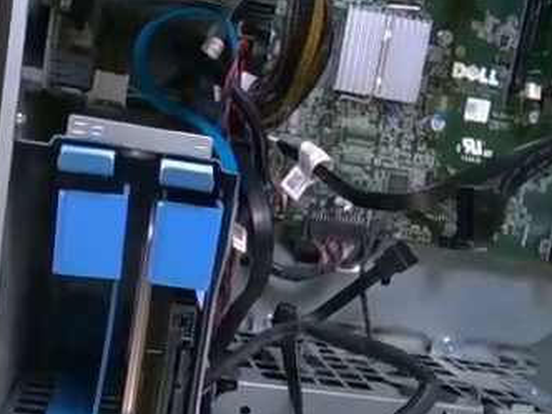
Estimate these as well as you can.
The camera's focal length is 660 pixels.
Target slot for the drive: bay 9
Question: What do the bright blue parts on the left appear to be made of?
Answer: Plastic

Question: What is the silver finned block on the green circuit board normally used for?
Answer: It is normally used to draw heat away from a chip and release it into the air.

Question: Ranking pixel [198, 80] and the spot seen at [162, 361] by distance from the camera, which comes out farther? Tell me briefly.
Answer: Pixel [198, 80] is farther.

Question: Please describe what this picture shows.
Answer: The picture shows the inside of a Dell computer, with a green circuit board, a silver heat sink, several cables and blue drive holders in a metal case.

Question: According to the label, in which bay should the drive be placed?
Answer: Bay 9

